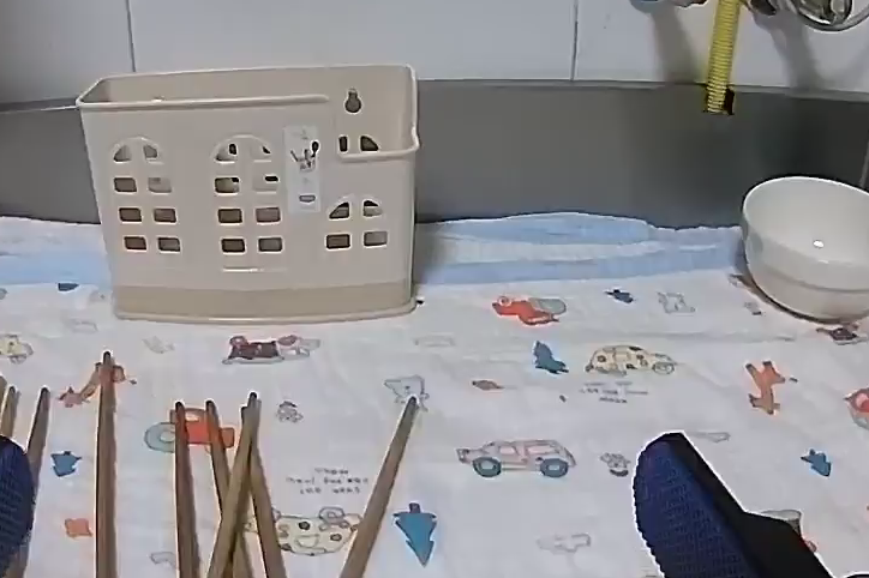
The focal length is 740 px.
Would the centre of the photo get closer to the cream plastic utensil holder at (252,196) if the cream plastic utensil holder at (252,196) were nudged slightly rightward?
yes
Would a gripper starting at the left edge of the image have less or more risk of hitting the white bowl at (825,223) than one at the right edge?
less
